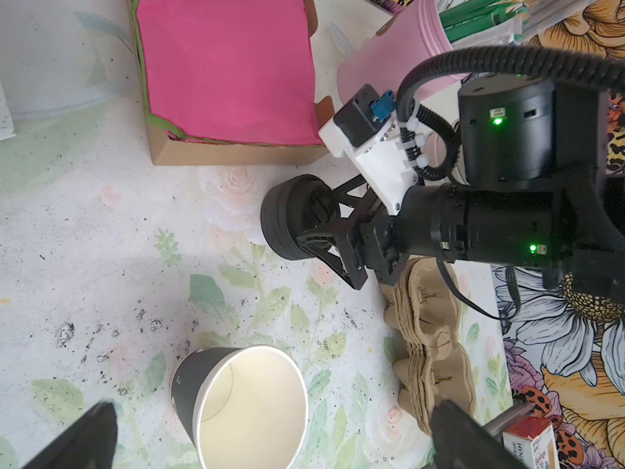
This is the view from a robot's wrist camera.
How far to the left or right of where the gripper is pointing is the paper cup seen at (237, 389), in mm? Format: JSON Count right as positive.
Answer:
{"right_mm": -39}
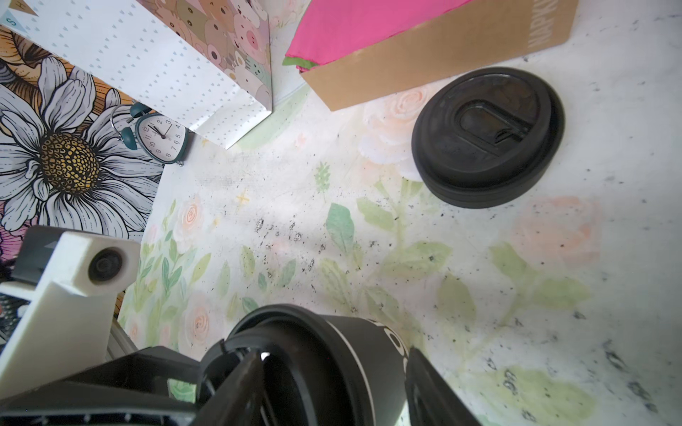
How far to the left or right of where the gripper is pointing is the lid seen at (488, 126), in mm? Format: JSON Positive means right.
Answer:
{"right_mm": 98}
